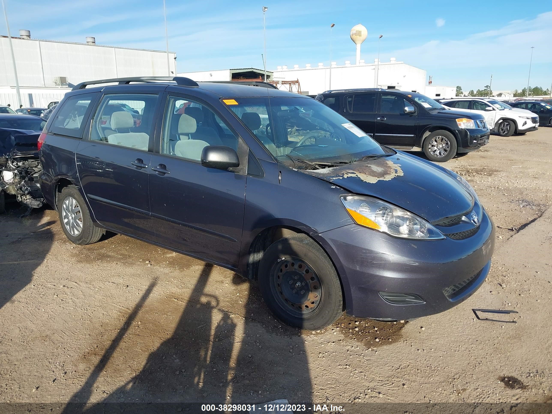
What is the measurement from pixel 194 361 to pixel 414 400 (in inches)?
56.3

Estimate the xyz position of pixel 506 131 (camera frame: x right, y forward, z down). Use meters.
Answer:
(9.79, 17.39, -3.19)

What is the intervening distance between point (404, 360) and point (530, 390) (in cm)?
75

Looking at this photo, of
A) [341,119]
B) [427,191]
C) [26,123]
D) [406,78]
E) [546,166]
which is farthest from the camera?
[406,78]

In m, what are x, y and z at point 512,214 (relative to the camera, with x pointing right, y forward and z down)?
(3.47, 6.02, 0.11)

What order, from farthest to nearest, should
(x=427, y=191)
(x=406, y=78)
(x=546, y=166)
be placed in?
(x=406, y=78), (x=546, y=166), (x=427, y=191)

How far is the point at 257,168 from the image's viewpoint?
10.5 feet

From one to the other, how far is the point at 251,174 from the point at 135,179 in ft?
4.35

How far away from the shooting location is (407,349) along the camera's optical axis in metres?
2.97

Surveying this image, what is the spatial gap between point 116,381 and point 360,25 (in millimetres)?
63247

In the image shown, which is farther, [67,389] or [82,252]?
[82,252]

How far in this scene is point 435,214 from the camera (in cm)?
292

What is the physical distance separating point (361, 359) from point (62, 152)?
3.89 metres

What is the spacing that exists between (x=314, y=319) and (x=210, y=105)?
197 cm

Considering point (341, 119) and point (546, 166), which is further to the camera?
point (546, 166)

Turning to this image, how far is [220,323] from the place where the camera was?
3271 millimetres

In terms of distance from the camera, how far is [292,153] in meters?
3.37

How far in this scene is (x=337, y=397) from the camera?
2.50 metres

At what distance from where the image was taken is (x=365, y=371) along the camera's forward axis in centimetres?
273

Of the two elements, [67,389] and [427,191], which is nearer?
[67,389]

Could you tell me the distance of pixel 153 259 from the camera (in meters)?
4.55

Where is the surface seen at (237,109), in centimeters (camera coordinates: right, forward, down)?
(-33, 350, -83)

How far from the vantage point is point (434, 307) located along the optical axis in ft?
9.22
